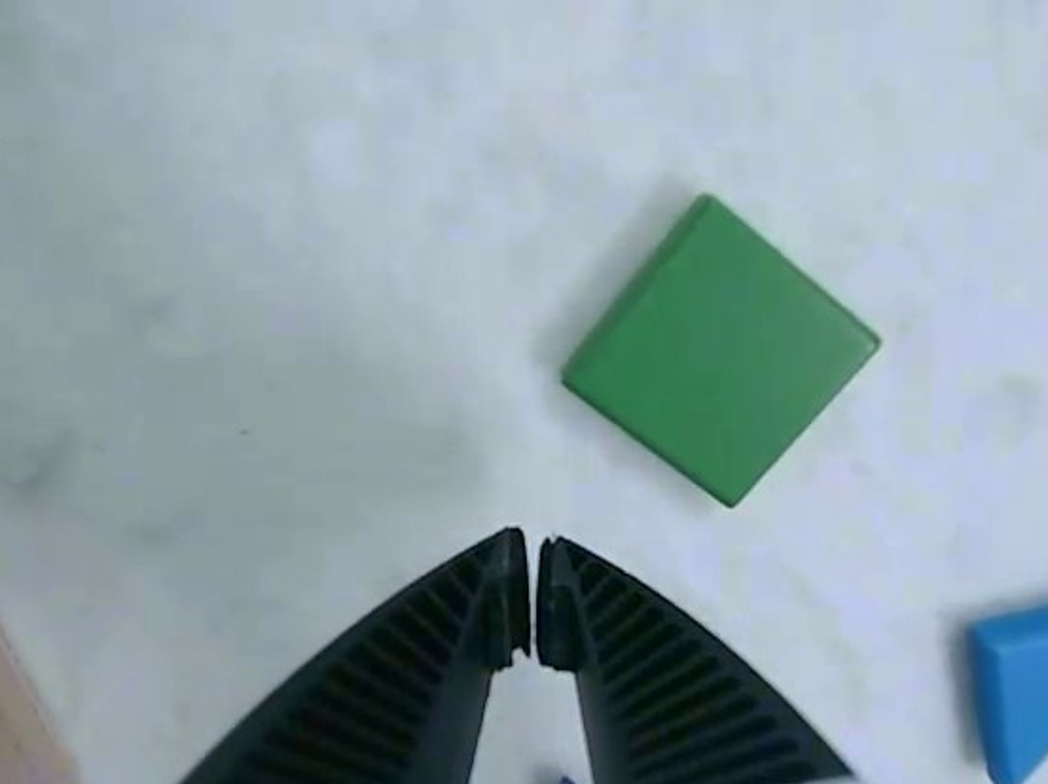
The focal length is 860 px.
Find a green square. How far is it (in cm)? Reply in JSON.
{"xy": [721, 353], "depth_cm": 13.5}
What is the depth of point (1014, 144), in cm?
13.3
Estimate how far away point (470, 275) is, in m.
0.141
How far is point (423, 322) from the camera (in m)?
0.143
